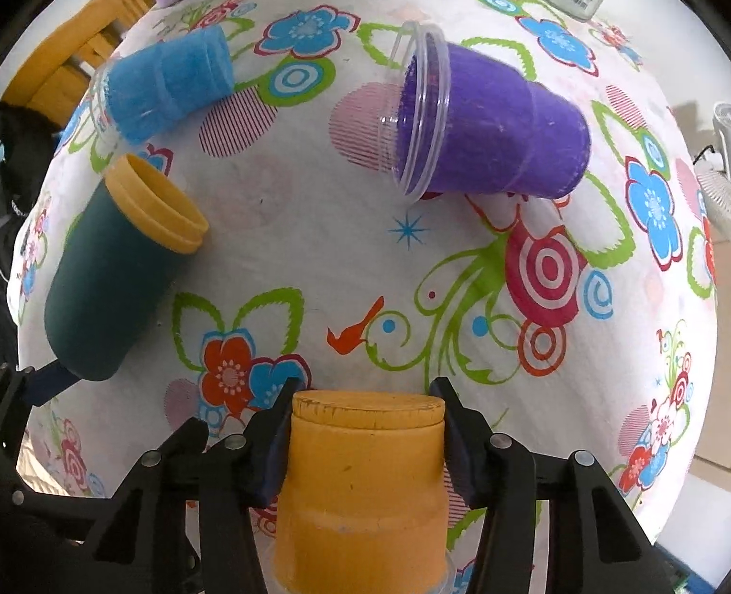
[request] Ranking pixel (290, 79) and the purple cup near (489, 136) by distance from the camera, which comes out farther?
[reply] pixel (290, 79)
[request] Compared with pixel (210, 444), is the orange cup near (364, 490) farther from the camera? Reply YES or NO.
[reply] NO
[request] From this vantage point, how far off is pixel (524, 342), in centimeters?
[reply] approximately 13 centimeters
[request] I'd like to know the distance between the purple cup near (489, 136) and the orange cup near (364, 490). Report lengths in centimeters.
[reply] approximately 12 centimeters
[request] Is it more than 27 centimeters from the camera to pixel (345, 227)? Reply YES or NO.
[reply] NO
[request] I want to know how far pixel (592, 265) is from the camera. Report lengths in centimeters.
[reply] approximately 13 centimeters
